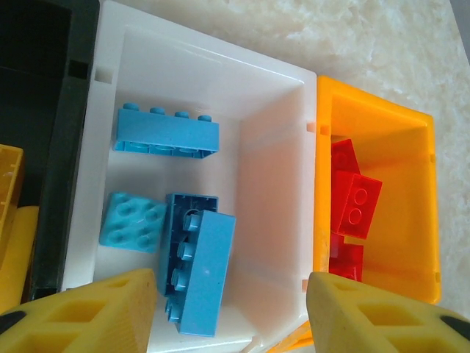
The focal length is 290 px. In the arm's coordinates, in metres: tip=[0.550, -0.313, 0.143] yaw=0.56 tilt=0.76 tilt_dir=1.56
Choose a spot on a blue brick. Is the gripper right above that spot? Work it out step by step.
Blue brick: pixel (133, 224)
Where the gripper would land: (161, 257)
Offset right in the image: about -0.019 m
Offset up in the image: about 0.019 m
Image right, in the arm's axes = (cos(yaw), sin(yaw)) = (cos(0.56), sin(0.56)) = (0.847, 0.531)
Image up, in the arm's axes = (-sin(yaw), cos(yaw)) = (-0.531, 0.847)
Move = offset right * image right + offset up * image up = -0.019 * (0.847, 0.531) + 0.019 * (-0.531, 0.847) = (-0.026, 0.006) m
Target = tip + move = (0.550, -0.313) + (-0.026, 0.006) = (0.524, -0.307) m
Length of the move = sqrt((-0.026)^2 + 0.006^2) = 0.027 m
Lined up (within 0.02 m)? 0.027 >= 0.02, so no
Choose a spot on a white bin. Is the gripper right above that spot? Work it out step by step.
White bin: pixel (154, 62)
Where the gripper would land: (161, 257)
Offset right in the image: about -0.019 m
Offset up in the image: about 0.104 m
Image right, in the arm's axes = (cos(yaw), sin(yaw)) = (cos(0.56), sin(0.56)) = (0.847, 0.531)
Image up, in the arm's axes = (-sin(yaw), cos(yaw)) = (-0.531, 0.847)
Move = offset right * image right + offset up * image up = -0.019 * (0.847, 0.531) + 0.104 * (-0.531, 0.847) = (-0.071, 0.078) m
Target = tip + move = (0.550, -0.313) + (-0.071, 0.078) = (0.479, -0.235) m
Length of the move = sqrt((-0.071)^2 + 0.078^2) = 0.105 m
Lined up (within 0.02 m)? 0.105 >= 0.02, so no
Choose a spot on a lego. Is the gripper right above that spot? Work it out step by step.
Lego: pixel (355, 194)
Where the gripper would land: (161, 257)
Offset right in the image: about 0.141 m
Offset up in the image: about 0.045 m
Image right, in the arm's axes = (cos(yaw), sin(yaw)) = (cos(0.56), sin(0.56)) = (0.847, 0.531)
Image up, in the arm's axes = (-sin(yaw), cos(yaw)) = (-0.531, 0.847)
Move = offset right * image right + offset up * image up = 0.141 * (0.847, 0.531) + 0.045 * (-0.531, 0.847) = (0.096, 0.113) m
Target = tip + move = (0.550, -0.313) + (0.096, 0.113) = (0.646, -0.200) m
Length of the move = sqrt(0.096^2 + 0.113^2) = 0.148 m
Lined up (within 0.02 m)? 0.148 >= 0.02, so no
